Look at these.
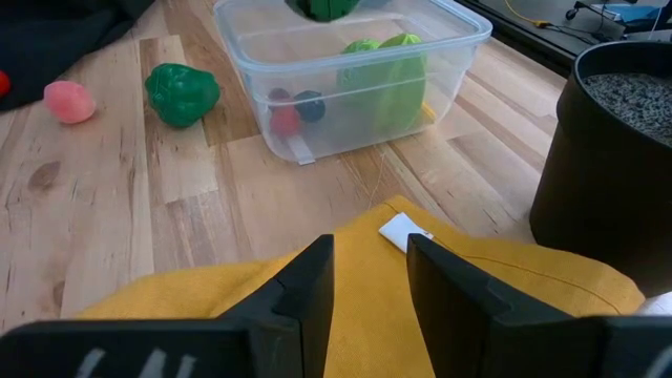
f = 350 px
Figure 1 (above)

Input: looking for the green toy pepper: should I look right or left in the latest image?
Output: left
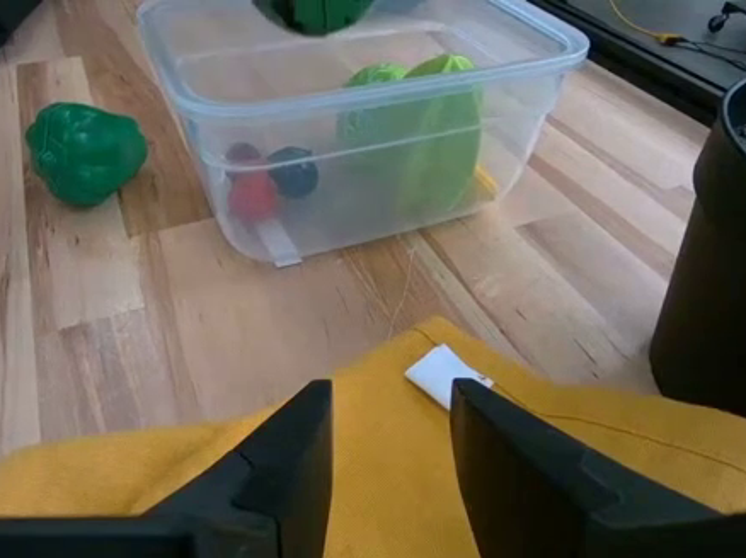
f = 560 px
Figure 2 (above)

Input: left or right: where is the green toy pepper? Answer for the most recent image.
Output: left
